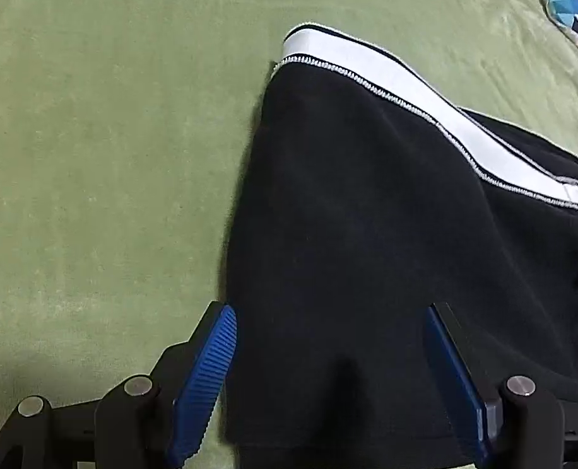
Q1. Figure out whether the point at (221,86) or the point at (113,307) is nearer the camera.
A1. The point at (113,307), by the look of it.

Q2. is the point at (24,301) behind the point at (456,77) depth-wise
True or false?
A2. False.

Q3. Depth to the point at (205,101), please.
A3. I'd say 231mm.

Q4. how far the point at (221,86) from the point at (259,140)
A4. Roughly 53mm in a straight line.

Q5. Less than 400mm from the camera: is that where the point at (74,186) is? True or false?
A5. True.

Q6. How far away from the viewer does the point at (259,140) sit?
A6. About 223mm from the camera.

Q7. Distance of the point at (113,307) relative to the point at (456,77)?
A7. Around 394mm.

